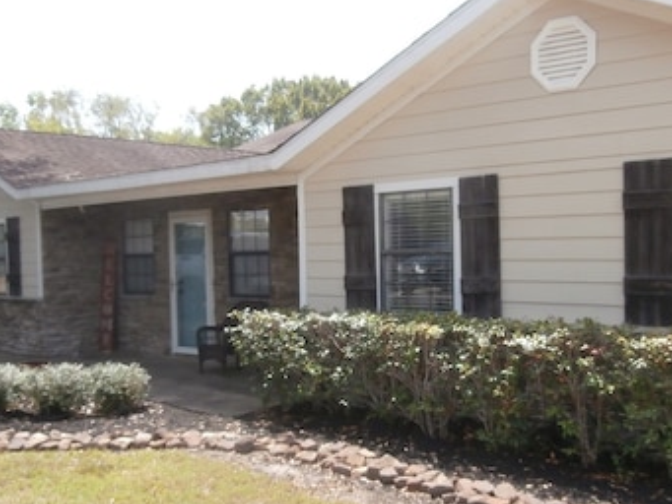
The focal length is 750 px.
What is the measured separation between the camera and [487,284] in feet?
21.9

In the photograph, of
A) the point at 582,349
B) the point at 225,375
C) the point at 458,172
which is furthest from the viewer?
the point at 225,375

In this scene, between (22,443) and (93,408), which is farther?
(93,408)

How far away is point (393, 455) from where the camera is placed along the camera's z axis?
5558mm

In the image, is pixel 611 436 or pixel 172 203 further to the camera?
pixel 172 203

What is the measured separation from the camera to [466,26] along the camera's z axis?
259 inches

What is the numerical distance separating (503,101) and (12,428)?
5211 mm

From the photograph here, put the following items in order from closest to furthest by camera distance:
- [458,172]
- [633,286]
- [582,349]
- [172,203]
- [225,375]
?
[582,349] < [633,286] < [458,172] < [225,375] < [172,203]

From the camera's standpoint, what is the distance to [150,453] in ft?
19.0

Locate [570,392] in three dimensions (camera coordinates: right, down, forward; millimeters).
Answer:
(1580, 948, 4990)

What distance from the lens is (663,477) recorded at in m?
4.76

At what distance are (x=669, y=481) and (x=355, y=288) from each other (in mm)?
3752

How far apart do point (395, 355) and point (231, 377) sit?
3999 millimetres

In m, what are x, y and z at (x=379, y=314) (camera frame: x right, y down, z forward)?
(0.40, 0.57, 6.90)

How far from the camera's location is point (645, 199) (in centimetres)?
574

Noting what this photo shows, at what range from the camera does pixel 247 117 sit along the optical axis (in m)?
49.3

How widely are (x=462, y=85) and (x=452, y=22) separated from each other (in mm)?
597

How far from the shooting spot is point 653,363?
4546 millimetres

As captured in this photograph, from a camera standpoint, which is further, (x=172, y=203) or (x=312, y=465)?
(x=172, y=203)

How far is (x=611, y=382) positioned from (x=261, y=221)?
252 inches

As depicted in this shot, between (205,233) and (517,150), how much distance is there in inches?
230

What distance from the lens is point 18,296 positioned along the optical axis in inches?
500

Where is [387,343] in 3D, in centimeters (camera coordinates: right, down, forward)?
(41, 73, 599)
